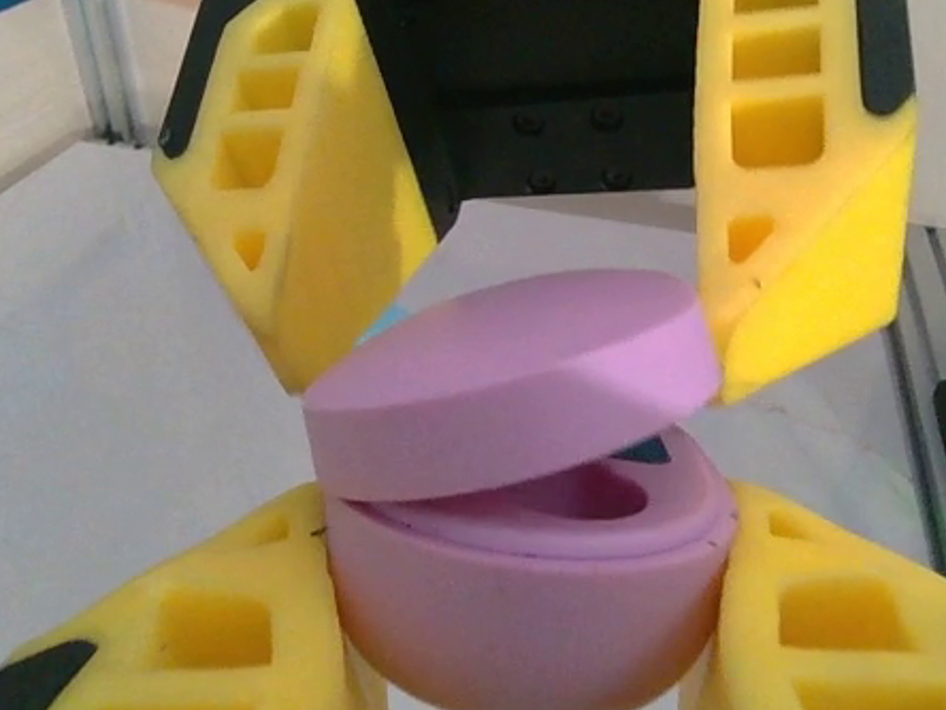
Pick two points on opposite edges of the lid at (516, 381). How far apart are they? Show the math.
Actual size ≈ 3.5 cm
Endpoints: (310, 441), (703, 328)
Size in pixels = √((703 − 310)² + (441 − 328)²) = 409 px
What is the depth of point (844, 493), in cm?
46.3
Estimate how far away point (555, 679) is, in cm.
6.4
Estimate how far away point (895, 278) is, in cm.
10.3
